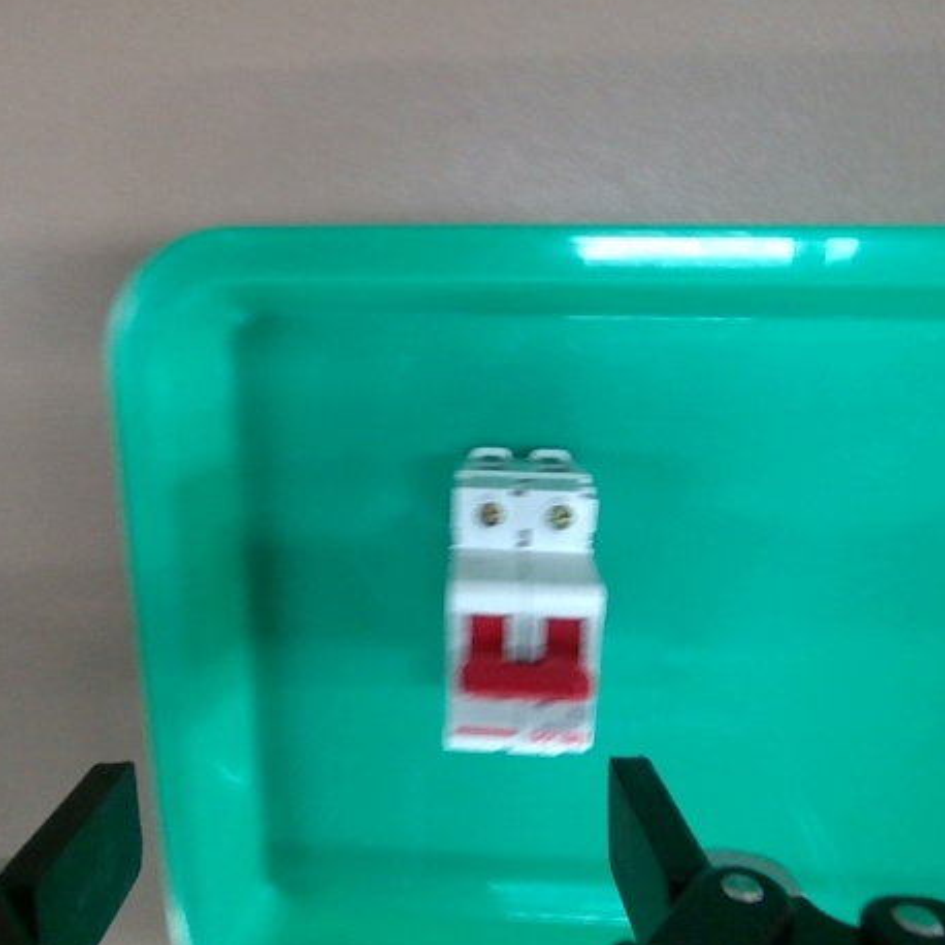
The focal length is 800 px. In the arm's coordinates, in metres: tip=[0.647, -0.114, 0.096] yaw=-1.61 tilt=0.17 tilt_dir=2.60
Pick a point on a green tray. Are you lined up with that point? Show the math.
Green tray: at (822, 421)
Going straight down, the gripper lands at: (414, 585)
Gap right in the image ≈ 0.122 m
Gap up in the image ≈ 0.055 m
Image right, in the arm's axes = (cos(yaw), sin(yaw)) = (cos(-1.61), sin(-1.61)) = (-0.039, -0.999)
Image up, in the arm's axes = (-sin(yaw), cos(yaw)) = (0.999, -0.039)
Move = gap right × image right + gap up × image up = 0.122 × (-0.039, -0.999) + 0.055 × (0.999, -0.039) = (0.050, -0.124) m
Goal = tip + move = (0.647, -0.114) + (0.050, -0.124) = (0.697, -0.238) m
Distance to move = √(0.050² + (-0.124)²) = 0.134 m
Lined up (within 0.02 m)? 0.134 ≥ 0.02, so no
